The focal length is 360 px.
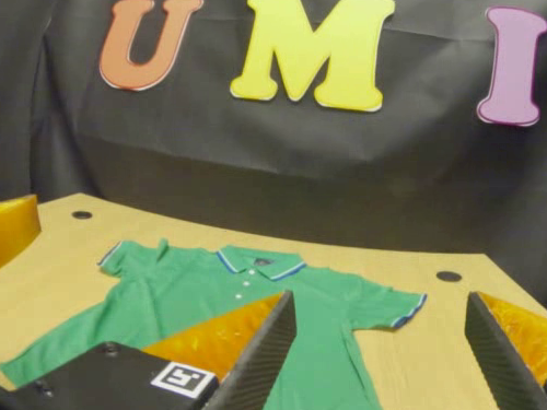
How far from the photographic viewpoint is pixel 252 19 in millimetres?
742

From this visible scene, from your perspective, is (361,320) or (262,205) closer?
(361,320)

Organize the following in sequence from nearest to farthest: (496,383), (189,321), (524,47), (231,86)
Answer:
(496,383) → (189,321) → (524,47) → (231,86)

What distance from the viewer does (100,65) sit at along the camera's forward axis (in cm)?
86.1

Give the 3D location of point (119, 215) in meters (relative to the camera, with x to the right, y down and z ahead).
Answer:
(-0.414, 0.049, 0.872)

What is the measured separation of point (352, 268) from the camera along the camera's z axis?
71.6 centimetres

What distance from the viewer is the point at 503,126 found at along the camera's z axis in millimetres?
616

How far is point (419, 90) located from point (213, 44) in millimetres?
511

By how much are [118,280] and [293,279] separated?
12.59 inches

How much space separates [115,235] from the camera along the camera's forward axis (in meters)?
0.751

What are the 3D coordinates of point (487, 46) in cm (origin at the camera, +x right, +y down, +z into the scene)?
(44.2, -38.3, 57.3)

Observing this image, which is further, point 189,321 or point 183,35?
point 183,35

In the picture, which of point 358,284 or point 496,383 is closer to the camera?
point 496,383

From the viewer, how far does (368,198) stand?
772 mm

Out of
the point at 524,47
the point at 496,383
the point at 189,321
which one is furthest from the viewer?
the point at 524,47

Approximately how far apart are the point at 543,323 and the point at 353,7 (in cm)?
80.8

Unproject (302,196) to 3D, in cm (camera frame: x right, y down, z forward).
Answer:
(6.6, -2.3, 80.6)

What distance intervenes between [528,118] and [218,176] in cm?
72.5

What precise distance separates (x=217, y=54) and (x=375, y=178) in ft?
1.663

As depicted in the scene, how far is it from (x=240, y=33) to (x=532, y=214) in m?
0.866

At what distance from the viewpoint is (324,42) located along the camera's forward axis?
703 millimetres

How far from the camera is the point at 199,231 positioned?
0.858 m

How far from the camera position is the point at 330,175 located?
76.5cm
